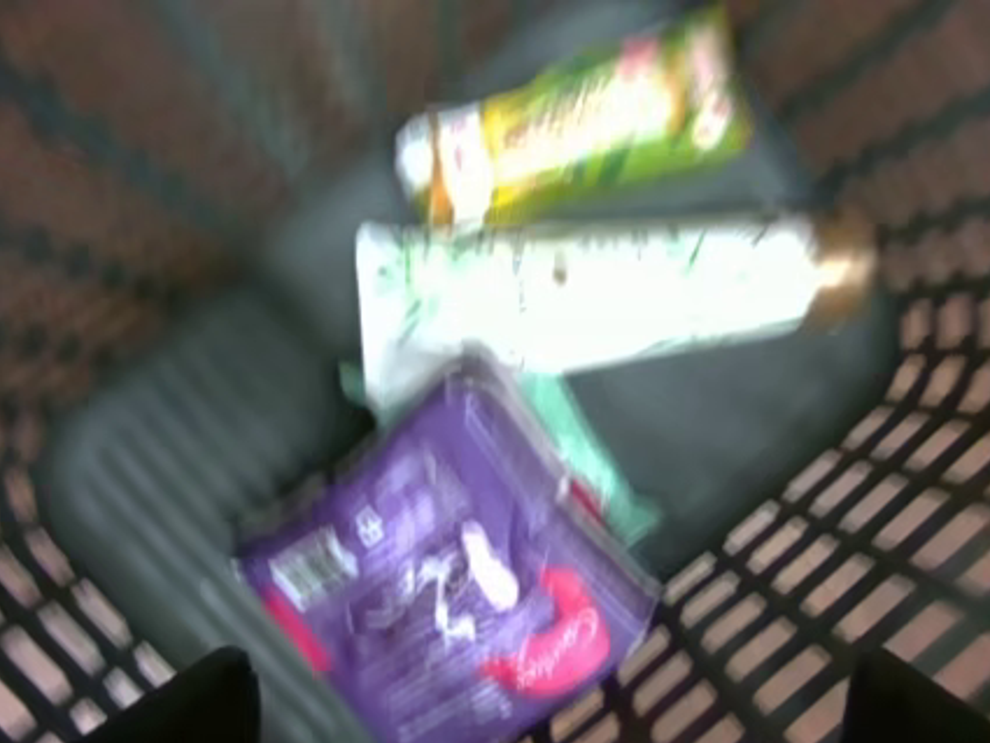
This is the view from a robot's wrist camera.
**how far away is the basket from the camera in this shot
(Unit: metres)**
0.182 metres

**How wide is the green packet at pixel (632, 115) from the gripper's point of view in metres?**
0.052 metres

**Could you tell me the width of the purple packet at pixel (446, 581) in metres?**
0.116 metres

